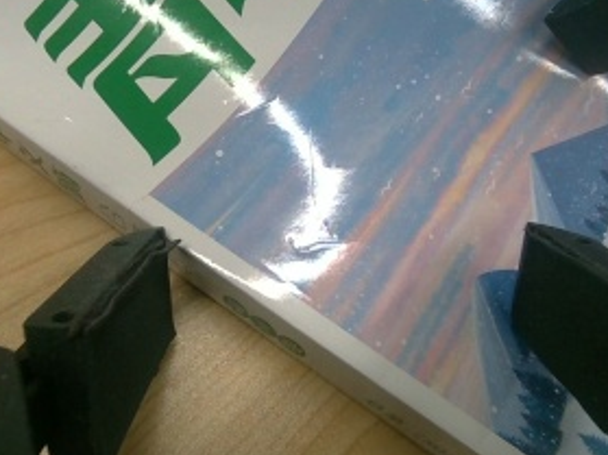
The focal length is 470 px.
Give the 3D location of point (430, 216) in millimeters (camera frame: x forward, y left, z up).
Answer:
(100, -27, 2)

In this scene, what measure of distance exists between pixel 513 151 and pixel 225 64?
0.230ft

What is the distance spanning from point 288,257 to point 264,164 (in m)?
0.021

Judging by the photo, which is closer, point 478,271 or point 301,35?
point 478,271

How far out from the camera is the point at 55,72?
10.2 centimetres

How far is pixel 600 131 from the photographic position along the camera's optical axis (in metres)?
0.119

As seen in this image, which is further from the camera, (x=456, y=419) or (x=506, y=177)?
(x=506, y=177)

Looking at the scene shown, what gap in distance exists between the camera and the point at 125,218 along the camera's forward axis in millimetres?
95

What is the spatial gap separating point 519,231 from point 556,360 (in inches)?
1.18

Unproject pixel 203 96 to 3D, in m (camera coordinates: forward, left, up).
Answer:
(0.104, 0.022, 0.029)

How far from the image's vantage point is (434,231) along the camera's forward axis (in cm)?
9.9

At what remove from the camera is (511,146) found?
112mm

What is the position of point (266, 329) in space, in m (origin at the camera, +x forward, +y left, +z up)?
(0.104, 0.008, -0.023)

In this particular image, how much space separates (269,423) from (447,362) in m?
0.039

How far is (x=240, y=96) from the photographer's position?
0.347ft

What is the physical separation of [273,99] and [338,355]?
0.058 metres

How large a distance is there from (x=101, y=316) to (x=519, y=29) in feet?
0.423

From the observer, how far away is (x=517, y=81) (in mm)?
122

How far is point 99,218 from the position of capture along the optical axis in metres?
0.114

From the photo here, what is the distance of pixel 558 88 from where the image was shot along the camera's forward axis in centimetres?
12.3
